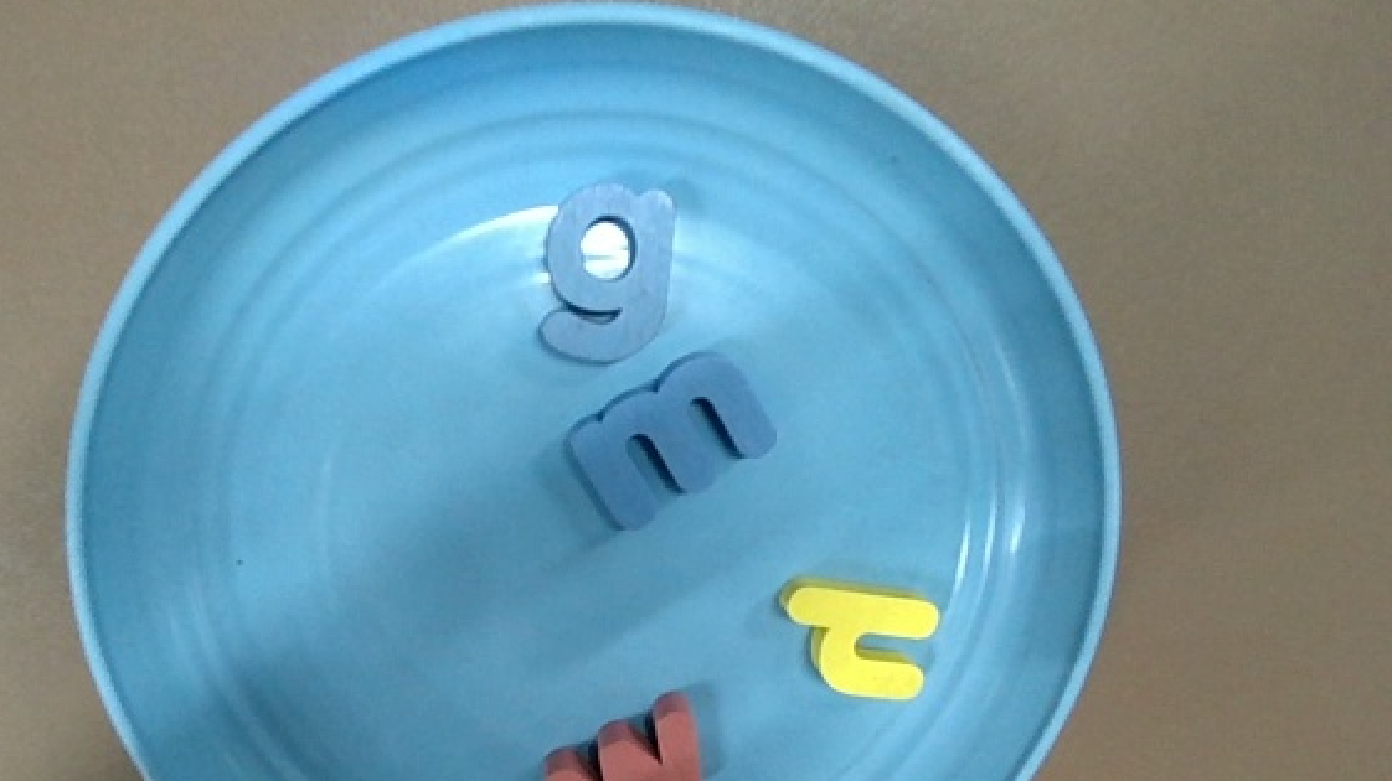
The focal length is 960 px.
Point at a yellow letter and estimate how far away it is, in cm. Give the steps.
Position in the image: (864, 608)
Opposite edges: (848, 694), (862, 588)
Size in the image = √((862 − 848)² + (694 − 588)²) = 107 px
Real size ≈ 2.3 cm
Distance = focal length × real size ÷ size in the image = 960 × 2.3 ÷ 107 = 20.6 cm
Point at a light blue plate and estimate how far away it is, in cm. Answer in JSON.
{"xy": [298, 368], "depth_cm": 18.5}
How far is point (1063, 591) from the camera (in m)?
0.190
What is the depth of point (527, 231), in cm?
18.1
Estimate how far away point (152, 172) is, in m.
0.179
